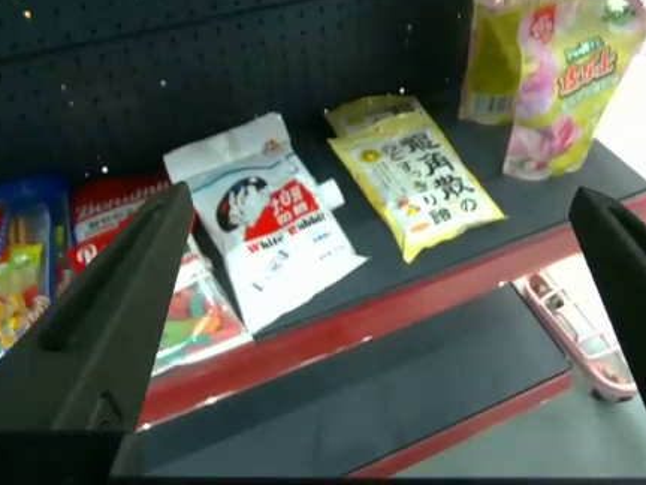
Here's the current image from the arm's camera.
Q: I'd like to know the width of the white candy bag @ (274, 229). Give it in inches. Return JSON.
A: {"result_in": 4.8}
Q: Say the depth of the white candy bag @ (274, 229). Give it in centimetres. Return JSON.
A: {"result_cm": 49.7}
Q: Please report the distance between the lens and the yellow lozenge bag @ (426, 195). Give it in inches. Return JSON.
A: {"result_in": 21.6}
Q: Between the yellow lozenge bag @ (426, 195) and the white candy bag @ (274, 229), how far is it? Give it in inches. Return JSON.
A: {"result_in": 6.8}
